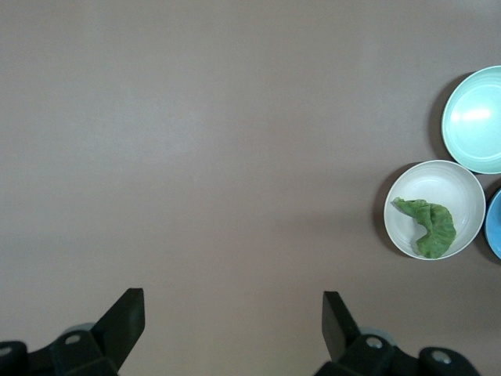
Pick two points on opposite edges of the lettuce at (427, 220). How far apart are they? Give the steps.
Physical span ≈ 11.9 cm
Edges: (417, 200), (444, 252)
Span in pixels = sqrt((444 - 417)^2 + (252 - 200)^2) = 59 px
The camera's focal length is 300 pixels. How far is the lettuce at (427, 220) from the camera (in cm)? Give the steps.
Distance = focal length * physical span / span in pixels = 300 * 11.9 / 59 = 60.5 cm
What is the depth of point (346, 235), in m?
0.617
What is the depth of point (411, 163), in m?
0.598
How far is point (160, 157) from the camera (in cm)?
59.7
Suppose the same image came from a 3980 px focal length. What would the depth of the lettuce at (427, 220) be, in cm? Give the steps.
Distance = focal length * physical span / span in pixels = 3980 * 11.9 / 59 = 802.7 cm
